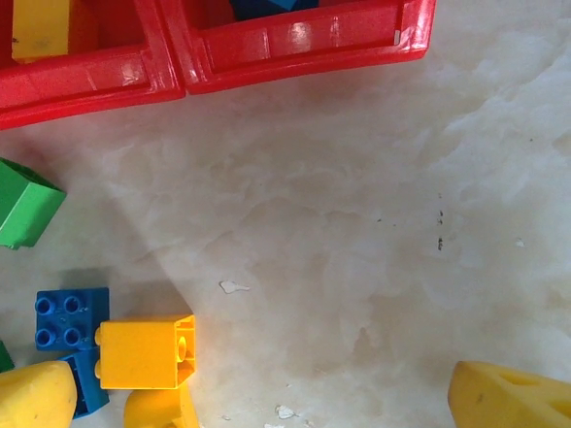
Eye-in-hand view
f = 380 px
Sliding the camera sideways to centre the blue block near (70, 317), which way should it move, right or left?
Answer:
left
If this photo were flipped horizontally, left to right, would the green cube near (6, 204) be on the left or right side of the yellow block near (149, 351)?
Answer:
right
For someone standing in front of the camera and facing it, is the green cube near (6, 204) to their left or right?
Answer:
right
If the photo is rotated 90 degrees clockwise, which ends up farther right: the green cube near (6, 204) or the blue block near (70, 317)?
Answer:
the green cube
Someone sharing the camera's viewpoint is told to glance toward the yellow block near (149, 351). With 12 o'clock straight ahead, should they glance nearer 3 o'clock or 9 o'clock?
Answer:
9 o'clock
